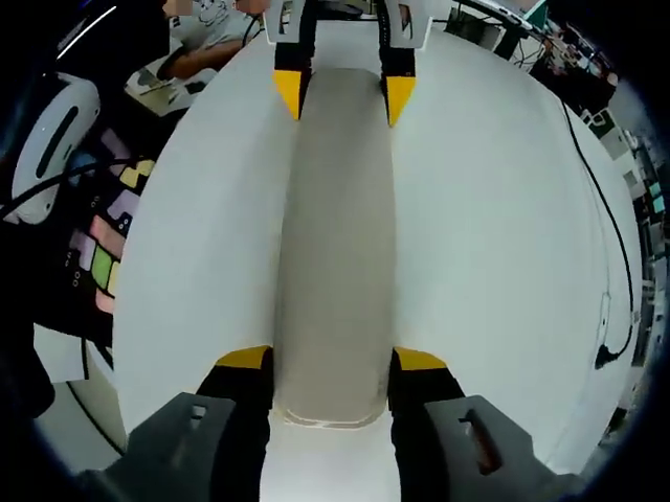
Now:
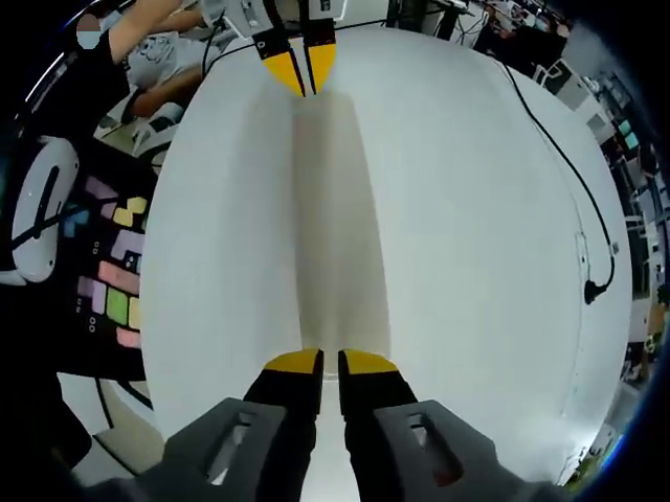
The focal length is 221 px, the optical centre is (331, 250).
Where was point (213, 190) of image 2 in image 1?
[216, 170]
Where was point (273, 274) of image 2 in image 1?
[262, 283]
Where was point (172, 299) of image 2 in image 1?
[151, 282]
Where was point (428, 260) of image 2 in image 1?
[451, 303]
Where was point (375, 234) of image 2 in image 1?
[394, 260]
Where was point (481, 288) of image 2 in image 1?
[500, 343]
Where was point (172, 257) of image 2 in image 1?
[159, 237]
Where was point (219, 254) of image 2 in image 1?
[206, 245]
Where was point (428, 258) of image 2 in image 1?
[451, 301]
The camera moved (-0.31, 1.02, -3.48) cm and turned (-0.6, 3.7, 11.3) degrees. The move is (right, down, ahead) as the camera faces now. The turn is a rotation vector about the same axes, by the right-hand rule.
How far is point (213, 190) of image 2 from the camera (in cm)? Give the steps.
Match in image 1: (216, 170)
Lens distortion: too large to triangulate
Depth by eye ≈ 18.6 cm
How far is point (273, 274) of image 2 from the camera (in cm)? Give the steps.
Match in image 1: (262, 283)
Lens distortion: small
Corrected for the turn = (262, 283) rotated by (0.6, -3.7, -11.3) degrees = (254, 296)
Disparity in y = 296 - 274 = 22 px
Pixels from centre = 296 - 250 = 46 px
Depth = (focal length · move down - pixels from centre · move ahead) / disparity = (221 · 1.02 - 46 · (-3.48)) / 22 = (225.42 - (-160.08)) / 22 = 385.5 / 22 = 17.5 cm
